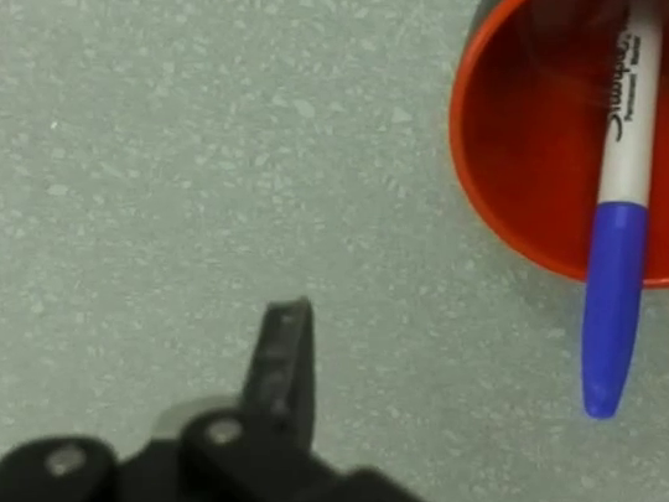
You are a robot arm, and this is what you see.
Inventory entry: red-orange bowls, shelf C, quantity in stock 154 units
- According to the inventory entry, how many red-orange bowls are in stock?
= There are 154 units in stock.
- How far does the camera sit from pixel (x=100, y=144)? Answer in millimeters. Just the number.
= 339
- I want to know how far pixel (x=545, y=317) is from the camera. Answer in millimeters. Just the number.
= 348
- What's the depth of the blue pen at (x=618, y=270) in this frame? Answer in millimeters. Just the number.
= 209
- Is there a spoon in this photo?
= No, there isn't
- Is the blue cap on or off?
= On
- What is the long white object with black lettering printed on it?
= A Sharpie permanent marker
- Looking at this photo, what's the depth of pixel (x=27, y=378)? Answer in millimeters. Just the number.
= 424
